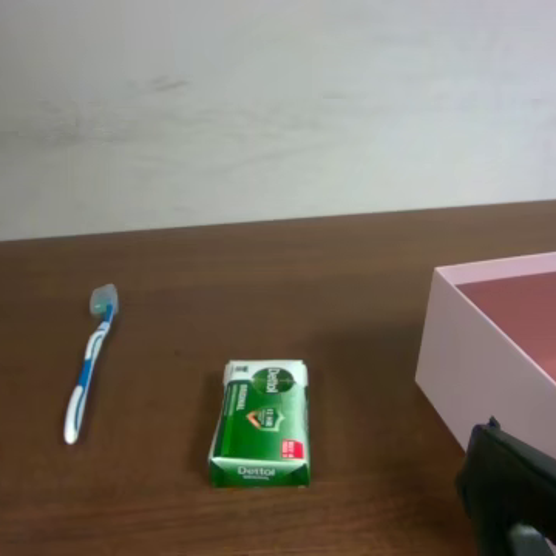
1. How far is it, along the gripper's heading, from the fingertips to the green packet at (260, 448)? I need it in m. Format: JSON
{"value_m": 0.140}
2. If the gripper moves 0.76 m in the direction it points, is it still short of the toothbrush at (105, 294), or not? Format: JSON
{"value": false}
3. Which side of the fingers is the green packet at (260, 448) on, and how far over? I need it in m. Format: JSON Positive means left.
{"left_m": -0.020}
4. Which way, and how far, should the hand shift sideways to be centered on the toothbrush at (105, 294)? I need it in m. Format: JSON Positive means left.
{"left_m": 0.113}
